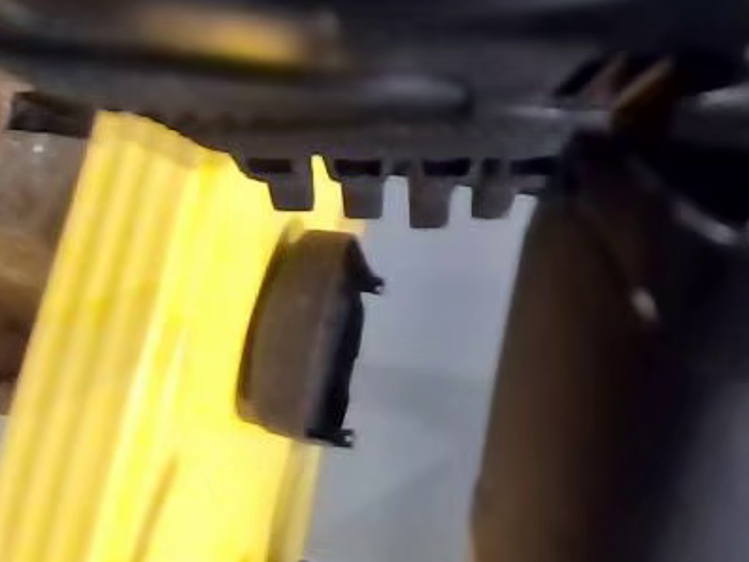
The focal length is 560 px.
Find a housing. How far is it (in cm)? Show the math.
Location: (302, 338)
Opposite edges: (289, 436), (329, 231)
Apparent span = √((329 − 289)² + (436 − 231)²) = 209 px
Actual span ≈ 12.7 cm
Depth = focal length × actual span ÷ apparent span = 560 × 12.7 ÷ 209 = 34.0 cm
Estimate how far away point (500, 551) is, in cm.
6.8
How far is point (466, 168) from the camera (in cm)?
9.6
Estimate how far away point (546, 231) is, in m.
0.062
